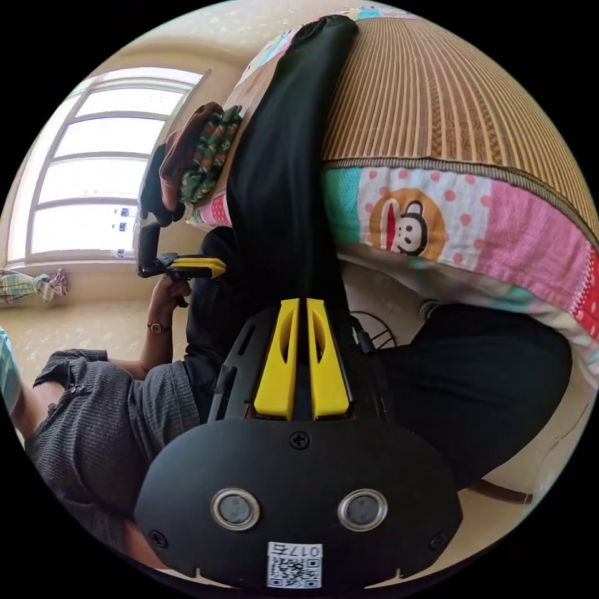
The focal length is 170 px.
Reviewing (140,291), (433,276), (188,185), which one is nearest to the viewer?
(433,276)

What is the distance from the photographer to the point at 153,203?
1.489 feet

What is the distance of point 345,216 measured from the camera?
153 millimetres

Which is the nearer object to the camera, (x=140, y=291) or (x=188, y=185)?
(x=188, y=185)

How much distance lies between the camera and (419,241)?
0.374 feet

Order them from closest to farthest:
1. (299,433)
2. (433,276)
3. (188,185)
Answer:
(299,433)
(433,276)
(188,185)

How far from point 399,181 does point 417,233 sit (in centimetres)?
4.3

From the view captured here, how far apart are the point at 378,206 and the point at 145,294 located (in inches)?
68.57

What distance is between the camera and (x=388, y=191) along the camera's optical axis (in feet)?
0.374

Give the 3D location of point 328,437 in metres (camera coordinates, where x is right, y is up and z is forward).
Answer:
(0.010, -0.042, 0.046)

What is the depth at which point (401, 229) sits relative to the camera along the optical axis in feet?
0.399

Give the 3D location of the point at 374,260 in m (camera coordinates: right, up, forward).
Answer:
(0.084, 0.048, 0.178)

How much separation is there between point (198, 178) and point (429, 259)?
1.627 ft

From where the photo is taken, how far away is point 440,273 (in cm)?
12.4

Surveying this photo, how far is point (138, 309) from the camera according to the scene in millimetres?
1027

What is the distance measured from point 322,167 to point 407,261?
0.415 feet

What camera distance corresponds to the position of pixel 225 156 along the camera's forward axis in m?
0.342

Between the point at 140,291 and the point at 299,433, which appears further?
the point at 140,291

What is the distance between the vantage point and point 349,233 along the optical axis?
0.163 metres

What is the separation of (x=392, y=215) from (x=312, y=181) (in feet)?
0.267

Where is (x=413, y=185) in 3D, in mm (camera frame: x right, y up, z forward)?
(88, 90, 98)

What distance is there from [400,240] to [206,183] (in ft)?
1.572

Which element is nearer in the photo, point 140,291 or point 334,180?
point 334,180
